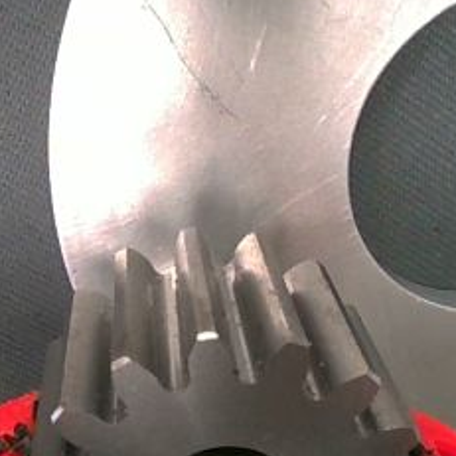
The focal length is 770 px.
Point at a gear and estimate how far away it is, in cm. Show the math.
Location: (228, 437)
Edges: (34, 448), (406, 413)
Size in pixels = √((406 - 34)² + (448 - 413)²) = 374 px
True size ≈ 3.8 cm
Distance from the camera = focal length × true size / size in pixels = 770 × 3.8 / 374 = 7.8 cm
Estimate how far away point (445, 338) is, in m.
0.13
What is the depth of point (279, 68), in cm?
10.9
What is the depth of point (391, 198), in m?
0.12
